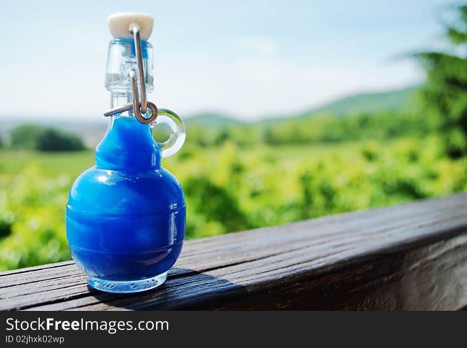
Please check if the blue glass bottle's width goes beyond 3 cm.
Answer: yes
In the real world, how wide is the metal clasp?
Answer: about 1.9 cm
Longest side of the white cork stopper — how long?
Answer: about 1.8 cm
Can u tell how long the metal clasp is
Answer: about 3.8 cm
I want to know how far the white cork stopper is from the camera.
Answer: about 27.6 cm
